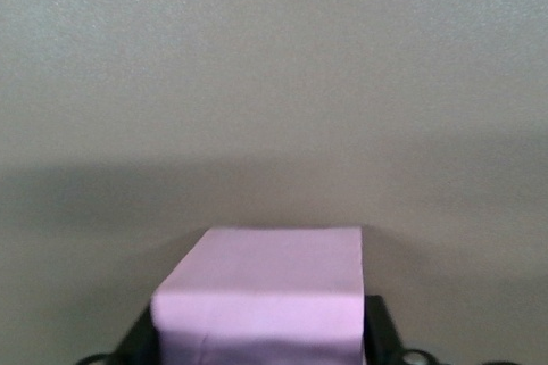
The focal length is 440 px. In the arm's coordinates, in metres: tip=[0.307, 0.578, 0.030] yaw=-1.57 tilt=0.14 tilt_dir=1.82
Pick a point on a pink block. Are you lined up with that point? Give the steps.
Pink block: at (259, 320)
Going straight down, the gripper lands at: (268, 310)
Error right in the picture ≈ 0.004 m
Error up in the picture ≈ 0.015 m, after correcting for the viewing angle (in raw pixels, the point is below the landing spot)
Picture right, in the arm's axes = (cos(yaw), sin(yaw)) = (cos(-1.57), sin(-1.57)) = (0.001, -1.000)
Picture up, in the arm's axes = (-sin(yaw), cos(yaw)) = (1.000, 0.001)
Move = error right × picture right + error up × picture up = 0.004 × (0.001, -1.000) + 0.015 × (1.000, 0.001) = (0.015, -0.004) m
New position = tip + move = (0.307, 0.578) + (0.015, -0.004) = (0.322, 0.574) m
Length of the move = √(0.015² + (-0.004)²) = 0.016 m
Lined up (within 0.02 m)? 0.016 < 0.02, so yes
